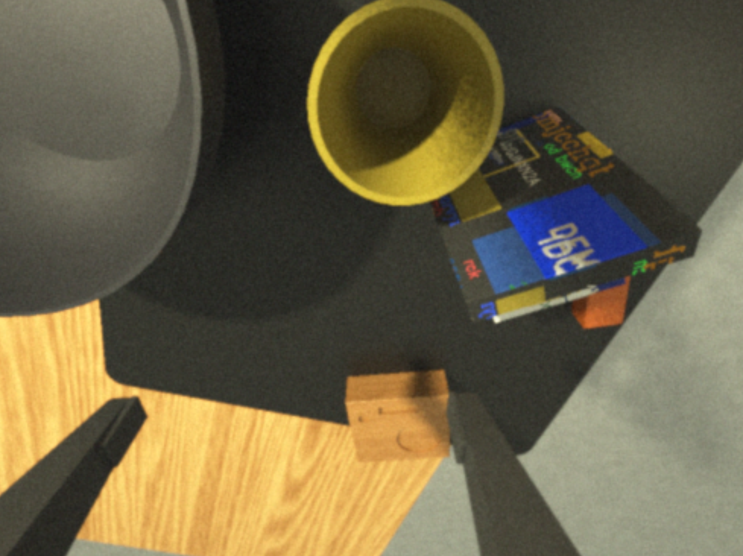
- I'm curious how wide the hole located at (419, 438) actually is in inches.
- 1.5 inches
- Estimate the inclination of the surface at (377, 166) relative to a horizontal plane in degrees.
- 84 deg
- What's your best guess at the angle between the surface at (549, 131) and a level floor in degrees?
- 74 deg
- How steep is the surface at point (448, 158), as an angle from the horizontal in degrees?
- 84 deg
